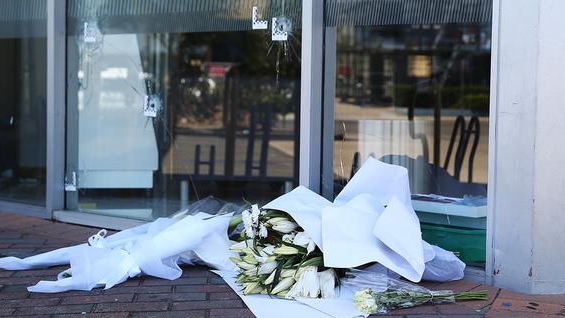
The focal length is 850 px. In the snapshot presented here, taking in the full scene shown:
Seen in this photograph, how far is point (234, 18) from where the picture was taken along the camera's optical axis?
5.86 m

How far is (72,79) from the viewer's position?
6.66 m

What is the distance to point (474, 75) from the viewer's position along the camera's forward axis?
39.7 feet

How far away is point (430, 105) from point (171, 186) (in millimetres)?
5206

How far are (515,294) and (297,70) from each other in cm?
288

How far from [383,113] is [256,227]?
23.6ft

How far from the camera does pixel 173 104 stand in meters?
8.69

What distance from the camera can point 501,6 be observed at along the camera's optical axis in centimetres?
450

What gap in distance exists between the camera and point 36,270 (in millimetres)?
5129

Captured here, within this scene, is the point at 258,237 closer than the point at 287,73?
Yes

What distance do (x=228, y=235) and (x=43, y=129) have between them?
10.5 ft

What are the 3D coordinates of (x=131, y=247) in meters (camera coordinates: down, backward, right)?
(0.53, -5.15, -0.91)

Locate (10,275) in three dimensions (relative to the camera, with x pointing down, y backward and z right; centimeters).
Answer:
(68, -498, -159)

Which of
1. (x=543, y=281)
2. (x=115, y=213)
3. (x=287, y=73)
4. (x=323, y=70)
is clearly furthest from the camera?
(x=287, y=73)

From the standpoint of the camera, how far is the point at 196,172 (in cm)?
791

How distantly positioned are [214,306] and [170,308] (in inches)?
8.7

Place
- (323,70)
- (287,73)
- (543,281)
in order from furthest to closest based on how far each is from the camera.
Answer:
(287,73), (323,70), (543,281)

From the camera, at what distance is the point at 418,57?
1213 centimetres

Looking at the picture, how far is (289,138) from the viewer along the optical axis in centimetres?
948

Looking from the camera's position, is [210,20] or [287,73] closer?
[210,20]

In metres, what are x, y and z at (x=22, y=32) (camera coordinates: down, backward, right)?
(-1.05, -7.03, -2.15)

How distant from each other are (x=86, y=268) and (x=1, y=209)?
8.85ft
